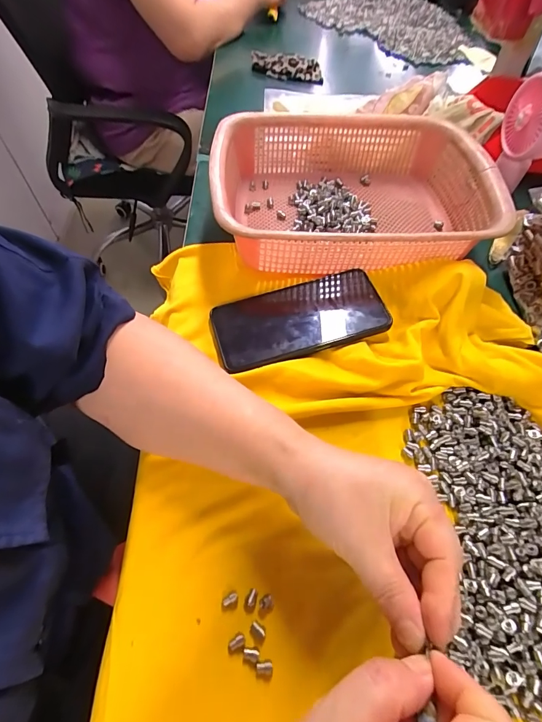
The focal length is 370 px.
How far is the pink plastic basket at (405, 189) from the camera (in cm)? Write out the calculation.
Opposite edges: (210, 194), (512, 198)
True size: about 33.2 cm
Size in pixels = sqrt((512 - 210)^2 + (198 - 194)^2) = 302 px
Distance = focal length * true size / size in pixels = 370 * 33.2 / 302 = 40.7 cm
